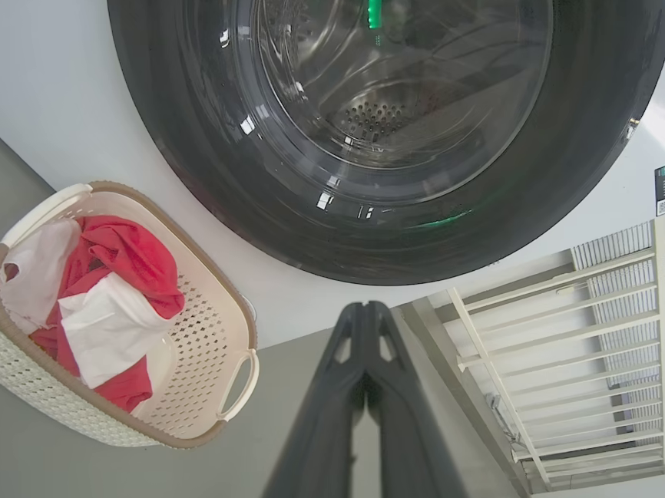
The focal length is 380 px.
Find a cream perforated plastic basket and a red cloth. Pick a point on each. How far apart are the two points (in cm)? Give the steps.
Cream perforated plastic basket: pixel (44, 387), depth ≈ 34.0 cm
Red cloth: pixel (120, 249), depth ≈ 36.7 cm
Difference across the image ≈ 14.4 cm
Depth difference = 36.7 - 34.0 = 2.7 cm
Total distance = √(difference across the image² + depth difference²) = √(14.4² + 2.7²) = 14.7 cm
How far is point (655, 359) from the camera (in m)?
1.617
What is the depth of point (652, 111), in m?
0.346
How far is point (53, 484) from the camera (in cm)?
39.7
